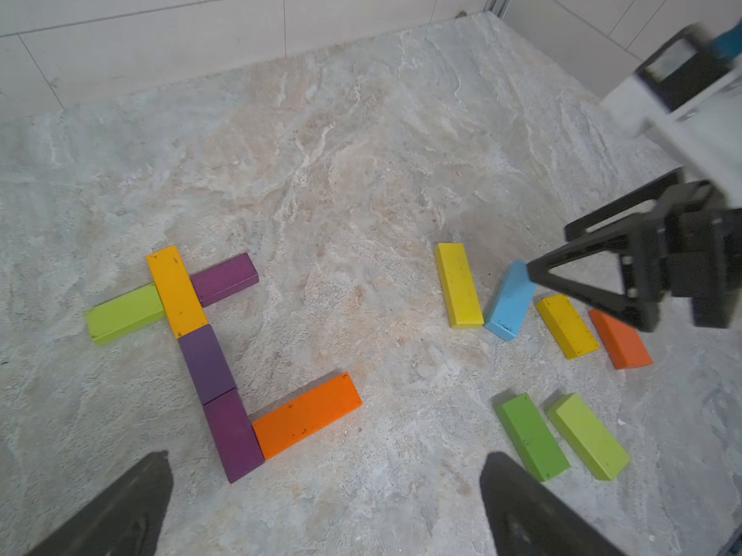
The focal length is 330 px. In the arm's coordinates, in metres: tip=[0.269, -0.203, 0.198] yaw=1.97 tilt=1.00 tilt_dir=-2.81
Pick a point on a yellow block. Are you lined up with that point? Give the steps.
Yellow block: at (464, 308)
Going straight down, the gripper lands at: (306, 477)
Gap right in the picture ≈ 0.148 m
Gap up in the picture ≈ 0.132 m
Picture right, in the arm's axes = (cos(yaw), sin(yaw)) = (cos(1.97), sin(1.97)) = (-0.389, 0.921)
Picture up, in the arm's axes = (-sin(yaw), cos(yaw)) = (-0.921, -0.389)
Move = gap right × picture right + gap up × picture up = 0.148 × (-0.389, 0.921) + 0.132 × (-0.921, -0.389) = (-0.179, 0.085) m
Goal = tip + move = (0.269, -0.203) + (-0.179, 0.085) = (0.090, -0.118) m
Length of the move = √((-0.179)² + 0.085²) = 0.198 m
Lined up (within 0.02 m)? 0.198 ≥ 0.02, so no
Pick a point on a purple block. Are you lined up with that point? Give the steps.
Purple block: at (229, 422)
Going straight down, the gripper lands at: (306, 477)
Gap right in the picture ≈ -0.061 m
Gap up in the picture ≈ 0.035 m
Picture right, in the arm's axes = (cos(yaw), sin(yaw)) = (cos(1.97), sin(1.97)) = (-0.389, 0.921)
Picture up, in the arm's axes = (-sin(yaw), cos(yaw)) = (-0.921, -0.389)
Move = gap right × picture right + gap up × picture up = -0.061 × (-0.389, 0.921) + 0.035 × (-0.921, -0.389) = (-0.009, -0.070) m
Goal = tip + move = (0.269, -0.203) + (-0.009, -0.070) = (0.260, -0.273) m
Length of the move = √((-0.009)² + (-0.070)²) = 0.071 m
Lined up (within 0.02 m)? 0.071 ≥ 0.02, so no
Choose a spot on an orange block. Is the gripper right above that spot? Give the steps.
Orange block: at (320, 406)
Going straight down, the gripper lands at: (306, 477)
Gap right in the picture ≈ 0.009 m
Gap up in the picture ≈ 0.046 m
Picture right, in the arm's axes = (cos(yaw), sin(yaw)) = (cos(1.97), sin(1.97)) = (-0.389, 0.921)
Picture up, in the arm's axes = (-sin(yaw), cos(yaw)) = (-0.921, -0.389)
Move = gap right × picture right + gap up × picture up = 0.009 × (-0.389, 0.921) + 0.046 × (-0.921, -0.389) = (-0.046, -0.010) m
Goal = tip + move = (0.269, -0.203) + (-0.046, -0.010) = (0.223, -0.213) m
Length of the move = √((-0.046)² + (-0.010)²) = 0.047 m
Lined up (within 0.02 m)? 0.047 ≥ 0.02, so no
